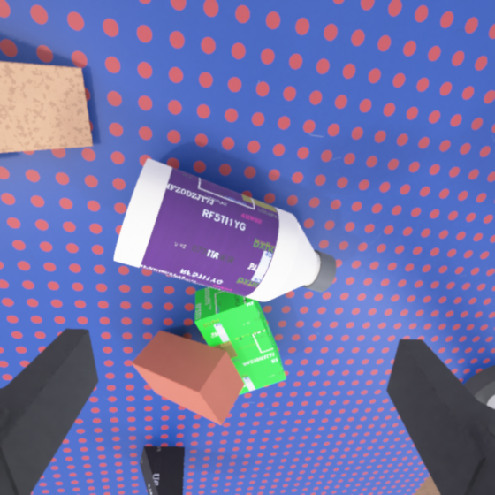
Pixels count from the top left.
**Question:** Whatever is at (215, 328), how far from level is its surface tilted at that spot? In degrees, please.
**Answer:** About 0 deg.

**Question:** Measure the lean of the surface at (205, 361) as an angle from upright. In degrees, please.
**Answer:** About 0 deg.

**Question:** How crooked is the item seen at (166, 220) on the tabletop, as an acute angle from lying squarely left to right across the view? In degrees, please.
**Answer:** About 24 deg.

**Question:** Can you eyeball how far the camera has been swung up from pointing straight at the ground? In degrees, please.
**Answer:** About 31 deg.

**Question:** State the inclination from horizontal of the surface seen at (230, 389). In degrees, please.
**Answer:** About 51 deg.

